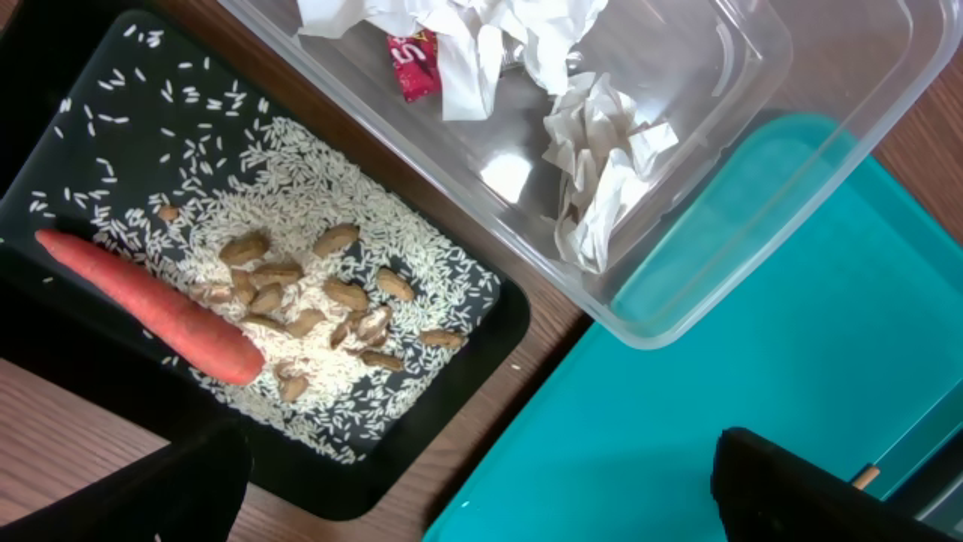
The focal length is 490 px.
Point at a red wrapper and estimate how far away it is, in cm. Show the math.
Position in the image: (417, 63)
Edges: (395, 69), (437, 63)
Apparent size = sqrt((437 - 395)^2 + (69 - 63)^2) = 42 px
Real size: about 2.0 cm
Depth = focal length * real size / apparent size = 490 * 2.0 / 42 = 23.3 cm
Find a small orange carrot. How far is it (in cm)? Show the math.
Position in the image: (151, 307)
Edges: (137, 319), (162, 280)
Apparent size = sqrt((162 - 137)^2 + (319 - 280)^2) = 46 px
Real size: about 2.4 cm
Depth = focal length * real size / apparent size = 490 * 2.4 / 46 = 25.6 cm
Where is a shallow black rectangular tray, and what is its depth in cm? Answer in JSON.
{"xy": [91, 151], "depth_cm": 25.2}
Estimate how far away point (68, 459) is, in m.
0.304
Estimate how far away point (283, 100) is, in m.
0.259
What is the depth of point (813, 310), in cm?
34.2
